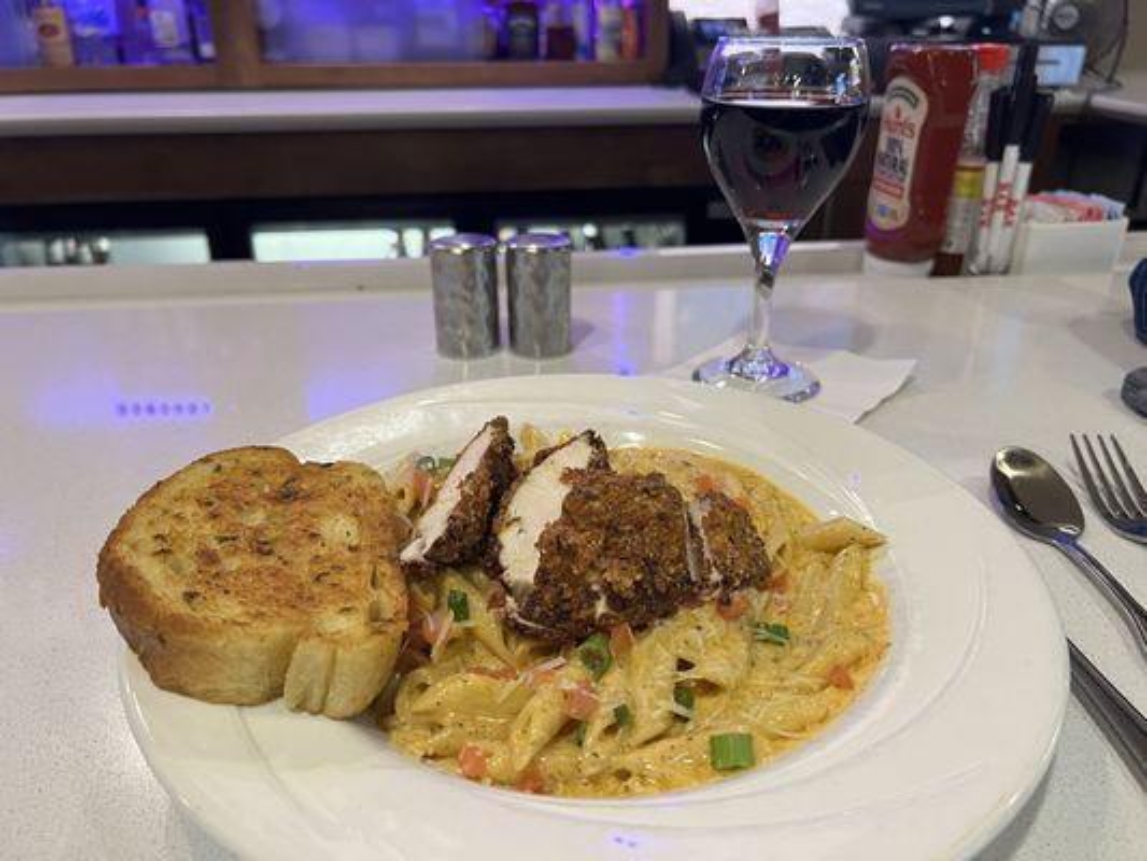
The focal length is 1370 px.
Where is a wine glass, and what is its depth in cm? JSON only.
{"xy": [780, 166], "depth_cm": 61.9}
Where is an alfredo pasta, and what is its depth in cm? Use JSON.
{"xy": [653, 670], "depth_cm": 46.7}
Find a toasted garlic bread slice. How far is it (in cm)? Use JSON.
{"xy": [261, 582], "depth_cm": 45.3}
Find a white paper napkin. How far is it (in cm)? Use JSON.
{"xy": [833, 375], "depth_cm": 67.1}
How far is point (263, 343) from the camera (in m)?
0.718
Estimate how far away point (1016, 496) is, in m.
0.551
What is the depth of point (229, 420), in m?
0.633
